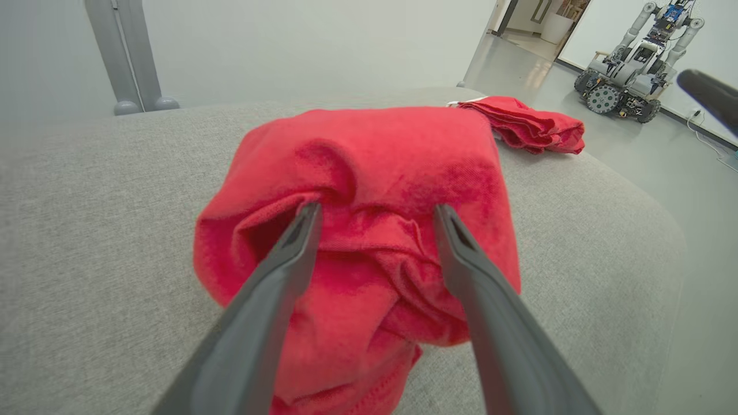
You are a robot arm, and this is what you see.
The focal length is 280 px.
### Give the pixel coordinates of any garment.
column 369, row 173

### i need the depth for the point at column 358, row 252
(Unit: millimetres) Roughly is fine. Leave out the unit.
104

